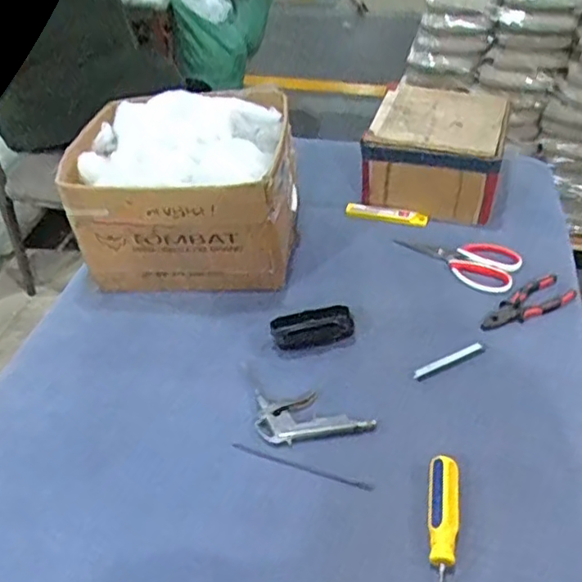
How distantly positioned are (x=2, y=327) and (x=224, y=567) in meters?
1.757

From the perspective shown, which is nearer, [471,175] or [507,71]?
[471,175]

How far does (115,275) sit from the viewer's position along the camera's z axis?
0.940m

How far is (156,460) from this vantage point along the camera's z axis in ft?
2.437

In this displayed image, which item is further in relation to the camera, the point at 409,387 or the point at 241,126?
the point at 241,126

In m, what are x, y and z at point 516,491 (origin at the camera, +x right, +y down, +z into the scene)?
(0.252, 0.225, 0.701)

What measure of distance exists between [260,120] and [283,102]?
0.275 feet

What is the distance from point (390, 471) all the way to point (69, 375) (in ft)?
1.467

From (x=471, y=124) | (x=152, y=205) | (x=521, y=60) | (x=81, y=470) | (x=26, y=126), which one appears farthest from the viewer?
(x=26, y=126)

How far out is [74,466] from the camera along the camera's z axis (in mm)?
749

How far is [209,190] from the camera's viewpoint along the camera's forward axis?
0.794m

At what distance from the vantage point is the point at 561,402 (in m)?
0.807

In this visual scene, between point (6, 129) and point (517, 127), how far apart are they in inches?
58.82

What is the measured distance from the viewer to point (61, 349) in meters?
0.878

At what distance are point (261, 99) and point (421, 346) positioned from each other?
0.477 m

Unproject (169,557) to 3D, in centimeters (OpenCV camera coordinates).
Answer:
(-12.6, 27.7, 65.2)

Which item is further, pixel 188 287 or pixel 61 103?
pixel 61 103

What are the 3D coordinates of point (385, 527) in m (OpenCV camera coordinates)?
(0.098, 0.247, 0.653)

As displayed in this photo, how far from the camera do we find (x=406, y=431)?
2.420 ft

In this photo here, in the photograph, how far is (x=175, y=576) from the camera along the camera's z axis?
637 millimetres

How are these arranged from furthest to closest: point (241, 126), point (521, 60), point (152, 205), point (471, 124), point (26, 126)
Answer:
point (26, 126), point (521, 60), point (471, 124), point (241, 126), point (152, 205)

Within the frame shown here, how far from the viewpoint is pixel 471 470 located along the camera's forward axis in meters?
0.703

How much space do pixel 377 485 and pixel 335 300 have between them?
28.6cm
